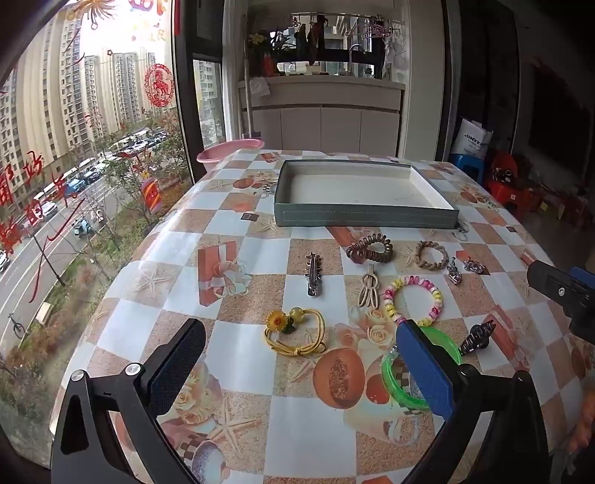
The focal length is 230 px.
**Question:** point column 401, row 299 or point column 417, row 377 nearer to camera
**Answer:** point column 417, row 377

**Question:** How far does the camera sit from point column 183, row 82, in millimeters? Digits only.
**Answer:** 878

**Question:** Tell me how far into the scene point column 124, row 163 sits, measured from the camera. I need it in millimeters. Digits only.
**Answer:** 681

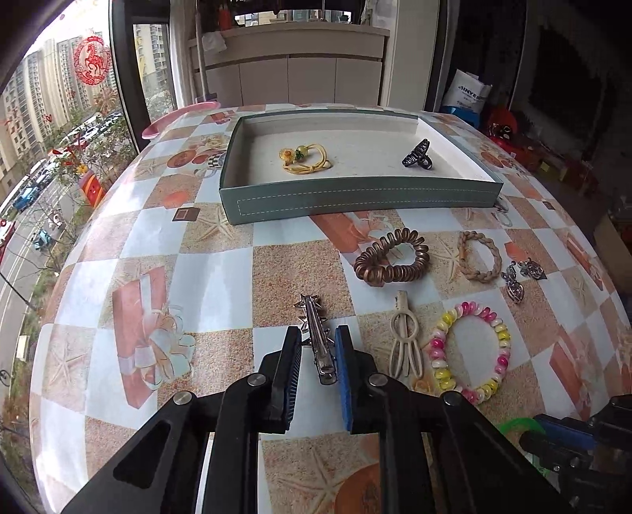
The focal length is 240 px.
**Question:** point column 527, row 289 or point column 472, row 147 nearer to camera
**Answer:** point column 527, row 289

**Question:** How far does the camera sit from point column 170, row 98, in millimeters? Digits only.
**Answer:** 1026

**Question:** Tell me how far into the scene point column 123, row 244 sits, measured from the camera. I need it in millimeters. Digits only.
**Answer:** 169

